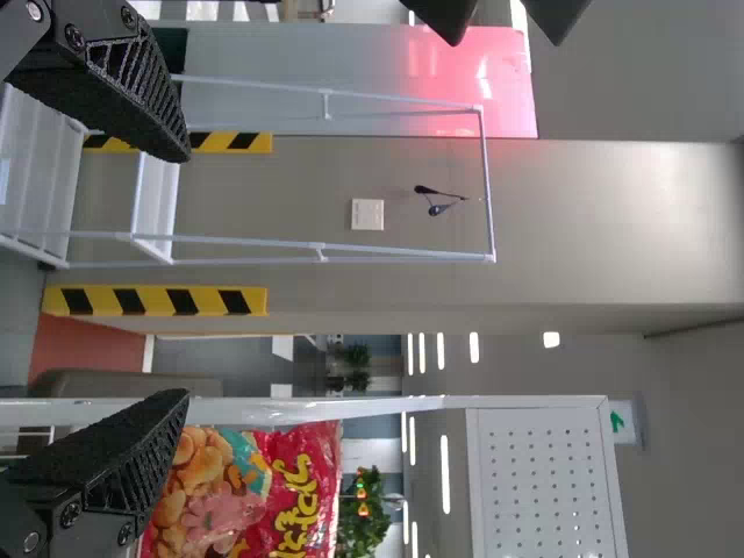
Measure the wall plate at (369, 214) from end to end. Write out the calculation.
Actual size ≈ 12.2 cm
Edge pixels: (351, 215), (384, 215)
Size in pixels = 384 − 351 = 33 px
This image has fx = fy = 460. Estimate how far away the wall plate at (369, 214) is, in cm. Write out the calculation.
Distance = focal length × actual size ÷ size in pixels = 460 × 12.2 ÷ 33 = 170.1 cm
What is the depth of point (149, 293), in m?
1.64
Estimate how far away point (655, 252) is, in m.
1.67
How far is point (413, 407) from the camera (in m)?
0.51
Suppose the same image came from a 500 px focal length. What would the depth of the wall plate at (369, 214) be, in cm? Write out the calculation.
Distance = focal length × actual size ÷ size in pixels = 500 × 12.2 ÷ 33 = 184.8 cm
